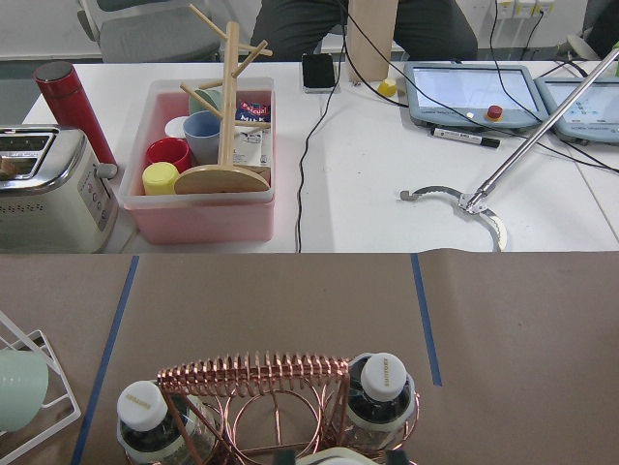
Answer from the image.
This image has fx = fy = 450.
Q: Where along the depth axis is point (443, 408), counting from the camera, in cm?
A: 51.2 cm.
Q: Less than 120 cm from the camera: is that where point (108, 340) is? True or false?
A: True.
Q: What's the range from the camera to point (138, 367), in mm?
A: 541 mm.
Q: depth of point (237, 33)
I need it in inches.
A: 33.0 in.
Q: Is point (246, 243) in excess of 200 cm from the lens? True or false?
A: False.
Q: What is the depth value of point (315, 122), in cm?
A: 100.9 cm.
